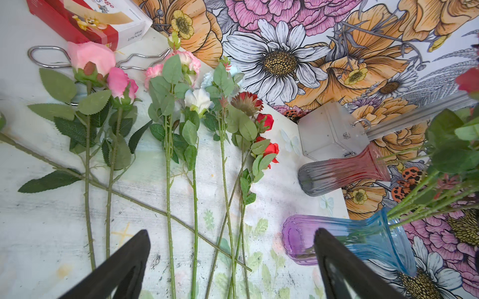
Prompt: If the photo were rotated a quarter turn counterclockwise, would the pink rose at (90, 51) end up nearer the bottom or top?
Response: Bottom

Prompt: Which edge of the photo, left or right, is the pink rose at (90, 51) farther from?
Response: Right

